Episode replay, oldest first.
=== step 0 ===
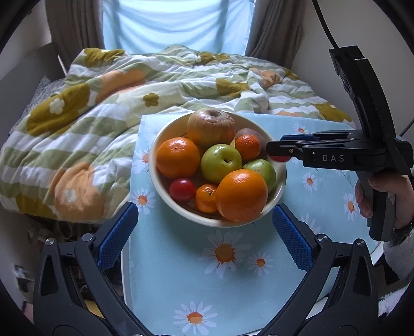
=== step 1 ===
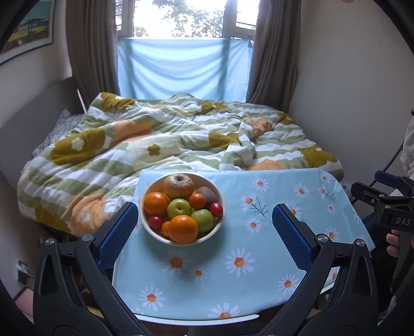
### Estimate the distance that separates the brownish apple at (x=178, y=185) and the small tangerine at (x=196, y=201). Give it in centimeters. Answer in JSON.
{"result_cm": 5.3}

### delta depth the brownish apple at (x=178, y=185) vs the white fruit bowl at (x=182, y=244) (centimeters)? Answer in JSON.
{"result_cm": 7.2}

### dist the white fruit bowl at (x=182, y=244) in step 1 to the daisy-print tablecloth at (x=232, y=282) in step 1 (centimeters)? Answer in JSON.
{"result_cm": 13.2}

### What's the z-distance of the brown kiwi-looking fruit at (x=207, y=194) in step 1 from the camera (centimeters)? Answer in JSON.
{"result_cm": 36.5}

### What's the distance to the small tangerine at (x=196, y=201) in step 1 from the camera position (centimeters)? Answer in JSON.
{"result_cm": 33.4}

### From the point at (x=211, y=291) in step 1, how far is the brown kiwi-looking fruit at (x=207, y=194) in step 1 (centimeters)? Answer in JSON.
{"result_cm": 22.3}

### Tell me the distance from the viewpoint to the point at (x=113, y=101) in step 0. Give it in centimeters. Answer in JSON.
{"result_cm": 52.4}

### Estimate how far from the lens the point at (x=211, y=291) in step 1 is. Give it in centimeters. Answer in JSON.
{"result_cm": 23.0}

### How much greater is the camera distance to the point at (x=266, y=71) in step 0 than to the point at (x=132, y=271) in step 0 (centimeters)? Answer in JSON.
{"result_cm": 74.8}

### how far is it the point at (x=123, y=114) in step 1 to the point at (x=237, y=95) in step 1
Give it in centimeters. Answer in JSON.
{"result_cm": 118.6}

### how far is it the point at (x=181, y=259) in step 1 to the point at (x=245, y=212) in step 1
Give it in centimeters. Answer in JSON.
{"result_cm": 19.4}

